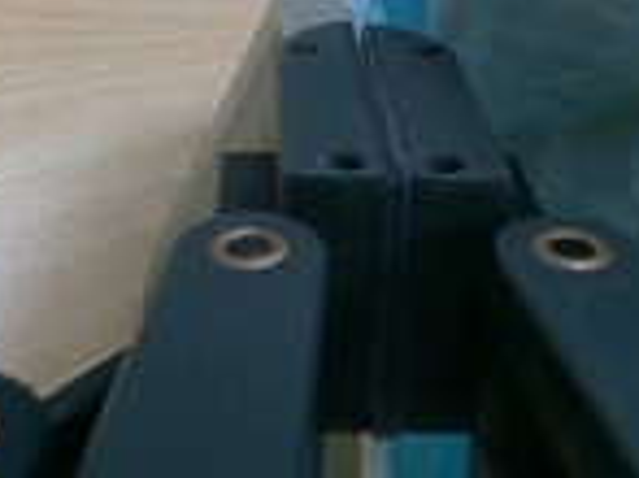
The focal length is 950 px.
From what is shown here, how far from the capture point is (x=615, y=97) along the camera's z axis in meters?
0.134

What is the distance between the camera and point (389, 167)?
89 millimetres

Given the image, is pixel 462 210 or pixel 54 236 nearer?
pixel 462 210

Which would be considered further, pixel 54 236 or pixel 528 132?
pixel 54 236

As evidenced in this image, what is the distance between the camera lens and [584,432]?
6.4 cm

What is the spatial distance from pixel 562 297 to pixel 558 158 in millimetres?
77

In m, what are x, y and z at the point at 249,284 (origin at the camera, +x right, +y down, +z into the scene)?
(-0.005, 0.003, 0.072)

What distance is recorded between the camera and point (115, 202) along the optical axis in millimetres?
245

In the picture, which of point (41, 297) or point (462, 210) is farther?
point (41, 297)

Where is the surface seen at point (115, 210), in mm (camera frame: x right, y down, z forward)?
(-53, -8, 243)

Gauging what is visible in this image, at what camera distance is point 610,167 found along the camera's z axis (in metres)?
0.141

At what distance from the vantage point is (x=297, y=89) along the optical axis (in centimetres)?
10.2

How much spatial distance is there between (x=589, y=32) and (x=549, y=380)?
0.074 m

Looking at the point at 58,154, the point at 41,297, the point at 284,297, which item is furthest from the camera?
the point at 58,154

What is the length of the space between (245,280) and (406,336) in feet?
0.079

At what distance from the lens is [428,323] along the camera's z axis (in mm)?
91

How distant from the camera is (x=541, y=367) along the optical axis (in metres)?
0.070

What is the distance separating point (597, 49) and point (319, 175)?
6.3 cm

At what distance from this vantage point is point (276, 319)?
6.9 cm

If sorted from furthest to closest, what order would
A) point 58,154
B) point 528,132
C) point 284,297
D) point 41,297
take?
point 58,154, point 41,297, point 528,132, point 284,297

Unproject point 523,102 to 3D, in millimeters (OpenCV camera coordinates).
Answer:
(31, -21, 143)

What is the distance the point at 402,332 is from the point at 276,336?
0.087 ft

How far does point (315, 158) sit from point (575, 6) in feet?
0.193
